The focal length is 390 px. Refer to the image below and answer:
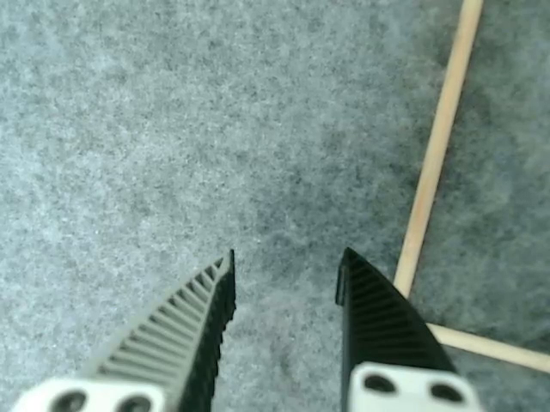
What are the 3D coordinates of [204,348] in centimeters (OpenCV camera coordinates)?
(-1.3, 3.2, 8.6)

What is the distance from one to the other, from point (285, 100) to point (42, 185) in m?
0.085

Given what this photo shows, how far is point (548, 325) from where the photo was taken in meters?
0.120

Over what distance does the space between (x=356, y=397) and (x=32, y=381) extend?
0.130m

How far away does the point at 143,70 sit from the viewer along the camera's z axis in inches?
4.71

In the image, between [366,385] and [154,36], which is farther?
[154,36]

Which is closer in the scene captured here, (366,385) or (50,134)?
(366,385)

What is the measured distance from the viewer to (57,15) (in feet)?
0.394

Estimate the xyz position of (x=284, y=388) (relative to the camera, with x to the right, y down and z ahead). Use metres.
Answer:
(0.006, 0.063, 0.132)

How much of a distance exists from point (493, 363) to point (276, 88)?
0.357ft

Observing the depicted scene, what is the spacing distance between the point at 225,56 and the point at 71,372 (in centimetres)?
12.2

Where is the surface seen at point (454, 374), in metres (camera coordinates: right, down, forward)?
(0.037, 0.034, 0.076)

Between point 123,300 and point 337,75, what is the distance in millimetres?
101

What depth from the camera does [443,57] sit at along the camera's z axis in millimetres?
110

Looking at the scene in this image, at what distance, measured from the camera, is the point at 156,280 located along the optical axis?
0.131 metres

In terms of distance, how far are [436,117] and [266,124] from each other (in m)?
0.049

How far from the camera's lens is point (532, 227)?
116mm

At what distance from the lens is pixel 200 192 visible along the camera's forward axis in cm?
12.4

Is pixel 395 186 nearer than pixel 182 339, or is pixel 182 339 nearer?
pixel 182 339

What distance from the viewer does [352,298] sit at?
101mm

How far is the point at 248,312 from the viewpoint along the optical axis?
0.129 meters
